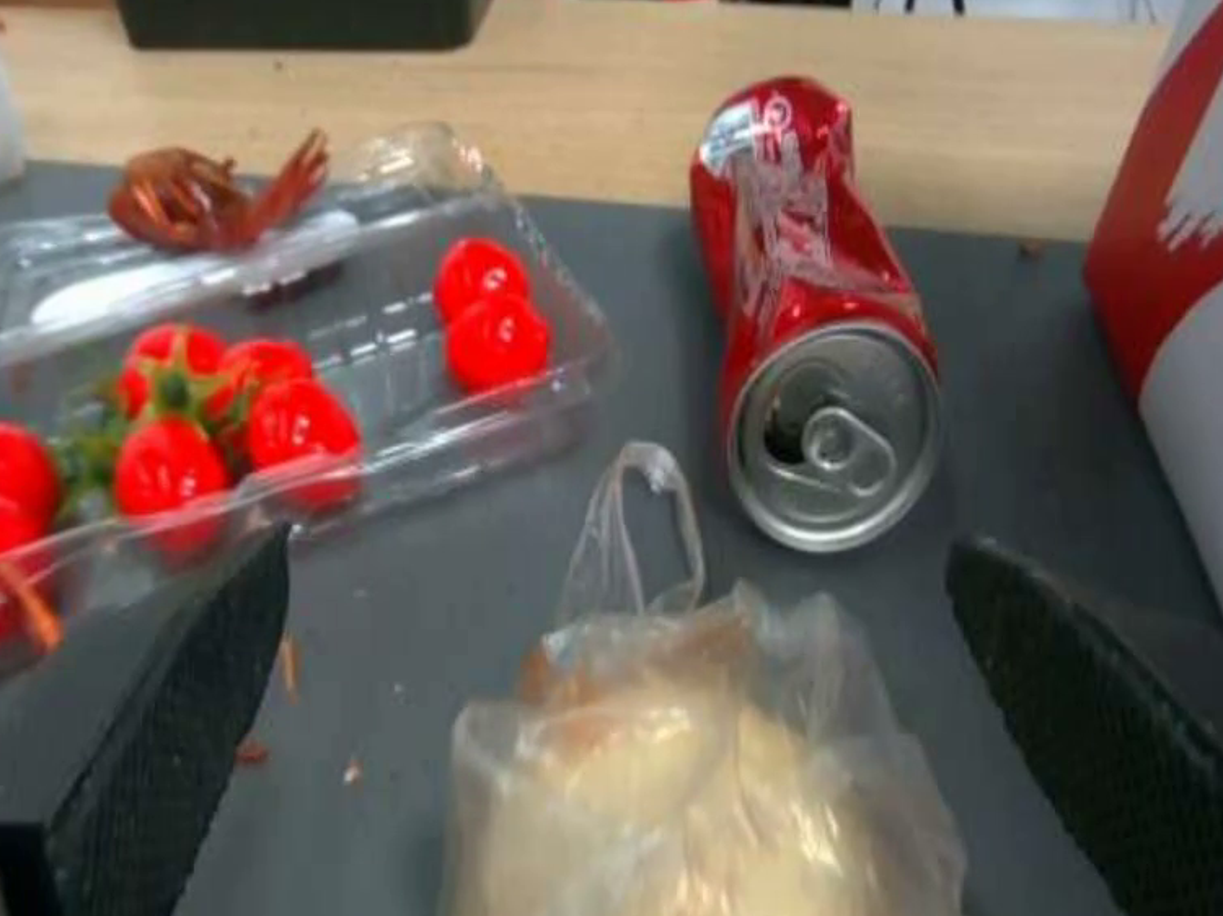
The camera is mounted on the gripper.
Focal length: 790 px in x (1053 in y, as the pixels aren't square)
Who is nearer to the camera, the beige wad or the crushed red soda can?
beige wad
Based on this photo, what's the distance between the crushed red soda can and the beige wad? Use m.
0.121
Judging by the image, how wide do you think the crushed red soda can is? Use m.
0.052
